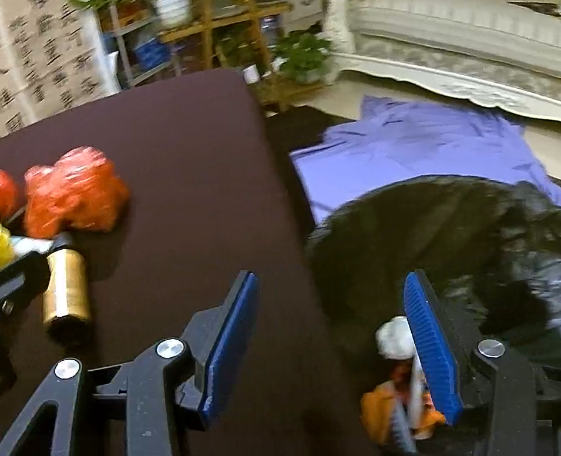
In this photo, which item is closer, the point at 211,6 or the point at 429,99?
the point at 211,6

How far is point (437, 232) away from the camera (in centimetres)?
32.3

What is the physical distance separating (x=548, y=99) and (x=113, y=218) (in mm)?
1517

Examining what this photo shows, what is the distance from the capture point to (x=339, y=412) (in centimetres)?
12.2

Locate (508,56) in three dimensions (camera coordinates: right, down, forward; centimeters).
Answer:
(85.3, -64.5, 106.3)

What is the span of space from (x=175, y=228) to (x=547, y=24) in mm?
1487

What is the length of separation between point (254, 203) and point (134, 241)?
7.5cm

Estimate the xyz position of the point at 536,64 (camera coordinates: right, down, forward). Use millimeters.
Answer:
(946, -602, 1004)

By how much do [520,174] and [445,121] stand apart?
41.8cm

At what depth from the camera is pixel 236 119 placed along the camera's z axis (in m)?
0.29

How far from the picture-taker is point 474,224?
304mm

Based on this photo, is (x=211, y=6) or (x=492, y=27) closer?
(x=492, y=27)

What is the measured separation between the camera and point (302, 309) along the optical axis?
6.18 inches

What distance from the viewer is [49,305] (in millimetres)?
146

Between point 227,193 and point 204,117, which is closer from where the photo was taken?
point 227,193

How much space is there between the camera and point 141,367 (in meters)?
0.07

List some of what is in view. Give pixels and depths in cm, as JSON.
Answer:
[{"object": "white sofa", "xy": [496, 34], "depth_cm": 104.3}, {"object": "wooden plant stand", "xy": [225, 4], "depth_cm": 128.7}, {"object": "purple sheet", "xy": [425, 144], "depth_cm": 123.2}, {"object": "black-lined trash bin", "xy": [537, 244], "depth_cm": 26.5}]

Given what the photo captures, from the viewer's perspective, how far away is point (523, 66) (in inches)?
42.11
